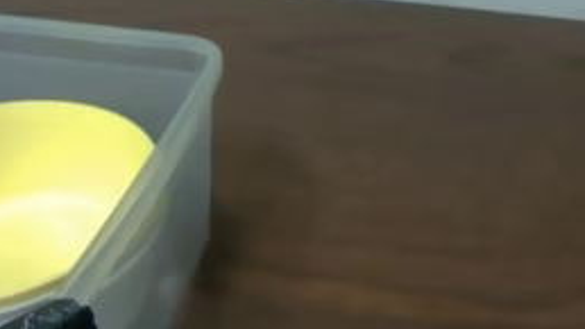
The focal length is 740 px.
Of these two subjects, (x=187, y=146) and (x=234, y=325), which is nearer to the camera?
(x=187, y=146)

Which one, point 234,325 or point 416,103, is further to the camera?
point 416,103

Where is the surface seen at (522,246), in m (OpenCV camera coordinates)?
(0.116, 0.042, 0.360)

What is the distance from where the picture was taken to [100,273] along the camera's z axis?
0.747ft

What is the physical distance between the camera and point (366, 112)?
0.462 metres

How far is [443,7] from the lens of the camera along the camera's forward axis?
0.578 m

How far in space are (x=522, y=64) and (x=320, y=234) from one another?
225 mm

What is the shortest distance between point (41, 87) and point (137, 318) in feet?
0.387

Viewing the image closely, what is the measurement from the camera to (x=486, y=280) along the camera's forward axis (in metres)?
0.343

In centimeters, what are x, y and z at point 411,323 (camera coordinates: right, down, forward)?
(5.3, 6.9, 32.4)

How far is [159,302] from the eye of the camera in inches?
12.24

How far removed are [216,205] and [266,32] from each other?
195 millimetres

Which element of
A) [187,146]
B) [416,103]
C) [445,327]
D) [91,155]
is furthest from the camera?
[416,103]

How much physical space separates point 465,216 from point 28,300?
0.704 feet

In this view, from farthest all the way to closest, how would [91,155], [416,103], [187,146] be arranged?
[416,103]
[91,155]
[187,146]

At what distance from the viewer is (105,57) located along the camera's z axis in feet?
1.088

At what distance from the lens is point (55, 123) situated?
0.343 metres

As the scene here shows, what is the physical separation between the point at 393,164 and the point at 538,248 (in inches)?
3.89

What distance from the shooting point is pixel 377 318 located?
0.328m

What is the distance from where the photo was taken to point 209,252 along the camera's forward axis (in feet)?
1.204

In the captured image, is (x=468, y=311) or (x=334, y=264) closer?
(x=468, y=311)

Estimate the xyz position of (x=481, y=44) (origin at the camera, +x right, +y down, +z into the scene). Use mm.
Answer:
(142, -90, 533)

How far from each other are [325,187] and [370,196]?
0.025 m
